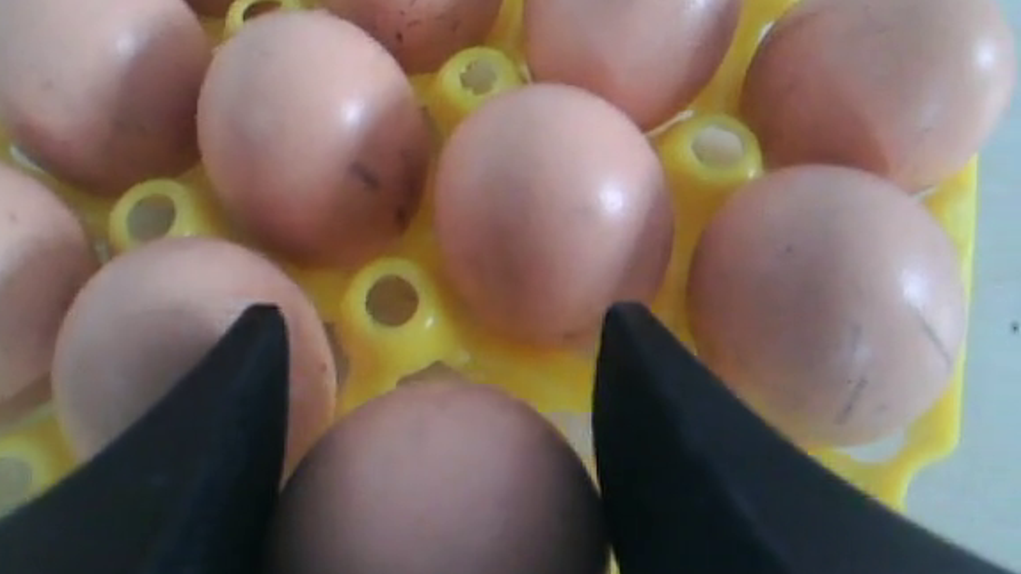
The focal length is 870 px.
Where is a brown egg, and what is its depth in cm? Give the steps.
Pixel: (434, 509)
Edge pixels: (286, 487), (593, 487)
Apparent span = 593 - 286 = 307 px
True span ≈ 3.6 cm
Depth = focal length · true span / apparent span = 870 · 3.6 / 307 = 10.2 cm
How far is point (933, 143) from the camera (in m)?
0.168
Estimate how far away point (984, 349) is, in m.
0.210
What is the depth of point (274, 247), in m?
0.178
